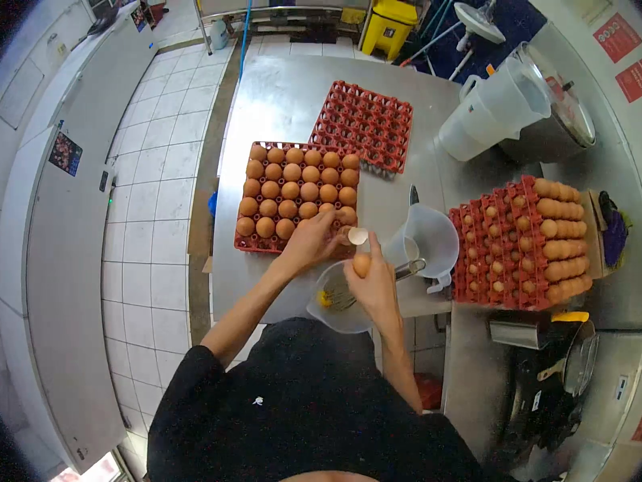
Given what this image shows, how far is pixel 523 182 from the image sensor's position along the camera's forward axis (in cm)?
37.6

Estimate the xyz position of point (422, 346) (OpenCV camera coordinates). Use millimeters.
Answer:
(640, 680, 1385)

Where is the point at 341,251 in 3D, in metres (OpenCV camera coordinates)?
(0.046, 0.024, 0.557)

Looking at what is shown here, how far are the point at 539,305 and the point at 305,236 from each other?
50.1 cm

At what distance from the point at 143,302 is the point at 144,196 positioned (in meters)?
0.71

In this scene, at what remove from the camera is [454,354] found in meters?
0.64

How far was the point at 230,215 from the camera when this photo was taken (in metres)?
0.63

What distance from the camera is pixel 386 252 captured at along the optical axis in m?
0.67

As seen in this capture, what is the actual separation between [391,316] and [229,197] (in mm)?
514

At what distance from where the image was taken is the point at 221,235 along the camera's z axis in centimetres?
61.9

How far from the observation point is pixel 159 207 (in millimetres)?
1374

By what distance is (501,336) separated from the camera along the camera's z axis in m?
0.57

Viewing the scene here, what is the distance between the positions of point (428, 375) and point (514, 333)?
37.63 inches

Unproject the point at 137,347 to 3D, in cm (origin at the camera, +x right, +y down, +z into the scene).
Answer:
(-129.0, 73.4, 124.6)

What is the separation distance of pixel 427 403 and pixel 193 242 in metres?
1.55

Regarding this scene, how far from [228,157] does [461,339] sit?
0.90 m

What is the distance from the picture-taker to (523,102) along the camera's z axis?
0.44 metres

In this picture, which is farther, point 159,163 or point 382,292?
point 159,163

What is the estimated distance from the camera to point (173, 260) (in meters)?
1.34
